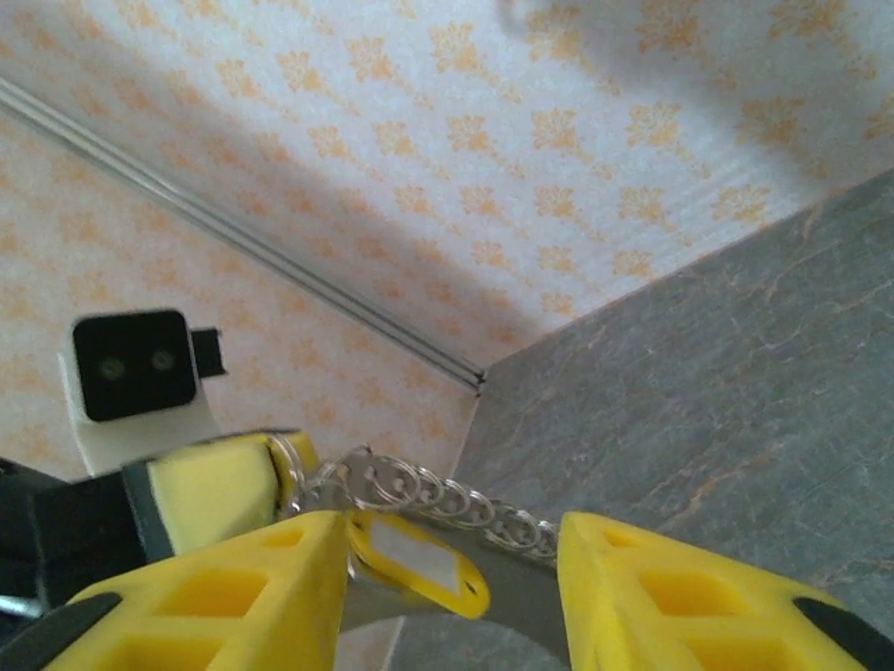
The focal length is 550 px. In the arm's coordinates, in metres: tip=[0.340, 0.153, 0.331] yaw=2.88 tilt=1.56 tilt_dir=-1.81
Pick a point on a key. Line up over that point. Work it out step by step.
Key: at (408, 561)
Going straight down, the gripper lands: below the image
Error right in the image ~ -0.058 m
Error up in the image ~ 0.045 m
Image right, in the arm's axes = (cos(yaw), sin(yaw)) = (cos(2.88), sin(2.88)) = (-0.966, 0.259)
Image up, in the arm's axes = (-sin(yaw), cos(yaw)) = (-0.259, -0.966)
Move = error right * image right + error up * image up = -0.058 * (-0.966, 0.259) + 0.045 * (-0.259, -0.966) = (0.044, -0.058) m
Goal = tip + move = (0.340, 0.153) + (0.044, -0.058) = (0.384, 0.095) m
Length of the move = sqrt(0.044**2 + (-0.058)**2) = 0.073 m
Already lined up (within 0.02 m)? 0.073 >= 0.02, so no
